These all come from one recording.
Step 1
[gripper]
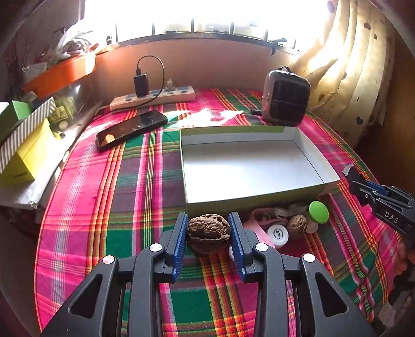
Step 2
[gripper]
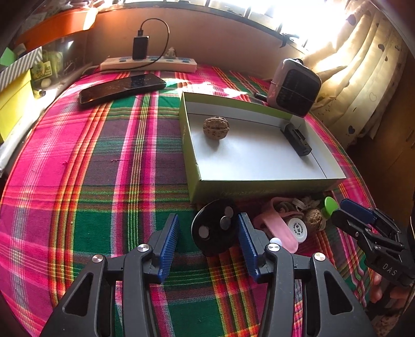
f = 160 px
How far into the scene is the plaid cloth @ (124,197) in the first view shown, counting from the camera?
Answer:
Depth: 20.0 centimetres.
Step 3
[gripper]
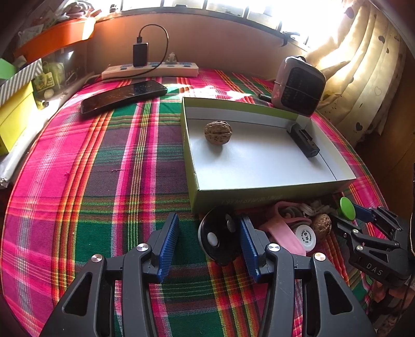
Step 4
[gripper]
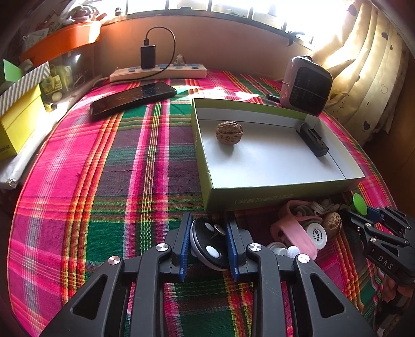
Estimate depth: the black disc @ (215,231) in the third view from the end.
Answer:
I'd estimate 11.1 centimetres.
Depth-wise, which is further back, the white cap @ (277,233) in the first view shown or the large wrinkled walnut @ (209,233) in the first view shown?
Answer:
The white cap, by depth.
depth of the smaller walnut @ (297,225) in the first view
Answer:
I'd estimate 15.6 centimetres.
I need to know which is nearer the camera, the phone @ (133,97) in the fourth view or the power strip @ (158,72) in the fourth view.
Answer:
The nearer one is the phone.
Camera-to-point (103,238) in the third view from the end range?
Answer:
About 10.0 centimetres.
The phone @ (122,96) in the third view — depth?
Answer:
22.0 centimetres from the camera.
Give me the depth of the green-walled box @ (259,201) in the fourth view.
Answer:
Maybe 12.7 centimetres.
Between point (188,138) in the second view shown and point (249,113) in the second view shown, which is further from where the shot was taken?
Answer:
point (249,113) in the second view shown
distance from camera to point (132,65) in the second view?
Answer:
It's 29.0 centimetres away.
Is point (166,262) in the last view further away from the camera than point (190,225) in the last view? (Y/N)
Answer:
N.
